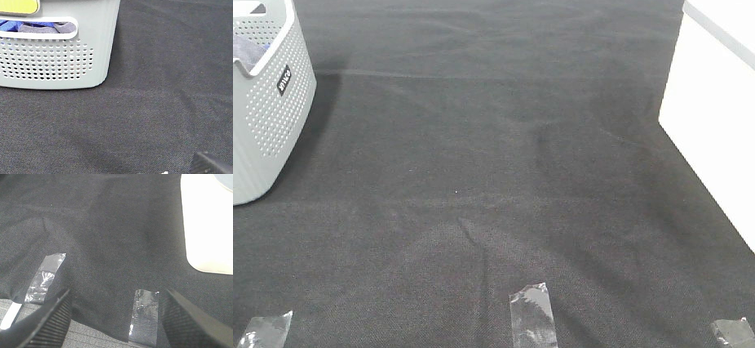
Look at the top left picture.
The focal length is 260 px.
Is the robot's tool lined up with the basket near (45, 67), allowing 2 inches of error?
no
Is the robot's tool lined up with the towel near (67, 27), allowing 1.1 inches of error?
no
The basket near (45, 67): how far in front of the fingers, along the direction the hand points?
about 31.3 centimeters
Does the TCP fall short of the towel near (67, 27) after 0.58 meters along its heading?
no
